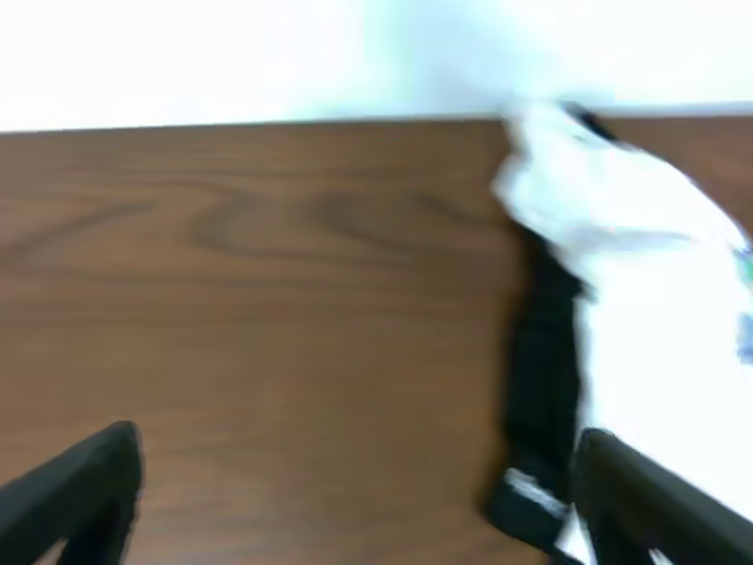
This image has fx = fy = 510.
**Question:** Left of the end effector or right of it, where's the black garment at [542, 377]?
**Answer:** Pretty sure it's right.

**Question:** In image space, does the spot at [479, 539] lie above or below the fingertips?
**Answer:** The spot at [479, 539] appears below the fingertips in the photo.

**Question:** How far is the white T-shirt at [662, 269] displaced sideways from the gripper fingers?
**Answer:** About 18.8 centimeters right, I think.

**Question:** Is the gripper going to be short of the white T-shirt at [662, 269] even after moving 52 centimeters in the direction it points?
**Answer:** no

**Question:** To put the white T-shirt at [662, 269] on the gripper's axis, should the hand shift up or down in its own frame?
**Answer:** The gripper should go down.

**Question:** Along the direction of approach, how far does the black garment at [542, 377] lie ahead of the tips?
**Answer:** About 20.2 centimeters.

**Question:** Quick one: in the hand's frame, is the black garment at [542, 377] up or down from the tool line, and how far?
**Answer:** The gripper should go 12.2 centimeters down.

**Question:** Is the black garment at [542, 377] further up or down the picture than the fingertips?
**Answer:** The black garment at [542, 377] is further up in the picture.

